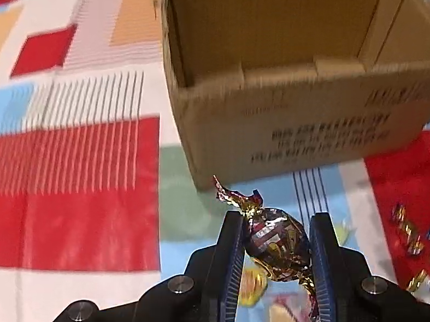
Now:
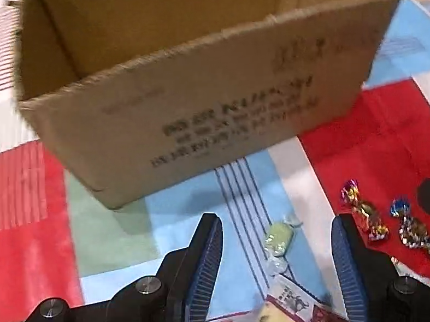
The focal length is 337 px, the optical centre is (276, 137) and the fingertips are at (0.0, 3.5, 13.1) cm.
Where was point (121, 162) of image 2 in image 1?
[231, 153]
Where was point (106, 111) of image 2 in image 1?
[242, 112]
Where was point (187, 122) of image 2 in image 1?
[292, 131]
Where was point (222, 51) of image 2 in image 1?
[336, 87]
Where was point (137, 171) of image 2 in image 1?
[239, 162]
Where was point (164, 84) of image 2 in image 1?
[290, 101]
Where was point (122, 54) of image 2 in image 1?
[230, 60]
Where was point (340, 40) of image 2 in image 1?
[417, 91]
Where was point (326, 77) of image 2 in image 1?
[399, 116]
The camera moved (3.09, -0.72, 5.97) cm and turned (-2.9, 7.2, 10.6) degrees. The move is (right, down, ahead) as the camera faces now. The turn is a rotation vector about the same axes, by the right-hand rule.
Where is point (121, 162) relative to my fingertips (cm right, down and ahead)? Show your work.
Same point in image 1: (231, 153)
Lens distortion: too large to triangulate
Estimated depth: about 19.6 cm
Right of the camera: about -9.8 cm
Down from the camera: about 1.6 cm
From the fingertips = (right, down, depth) - fingertips = (-9.8, 1.6, 19.6) - (0.0, 3.5, 13.1) = (-9.8, -1.9, 6.5) cm
Would closing now pinch that exact spot? no
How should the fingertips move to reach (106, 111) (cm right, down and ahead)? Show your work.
Same point in image 1: (242, 112)
Lens distortion: too large to triangulate
Estimated depth: about 15.0 cm
Right of the camera: about -8.4 cm
Down from the camera: about -1.3 cm
From the fingertips = (right, down, depth) - fingertips = (-8.4, -1.3, 15.0) - (0.0, 3.5, 13.1) = (-8.4, -4.8, 1.9) cm
Would closing now pinch that exact spot? no
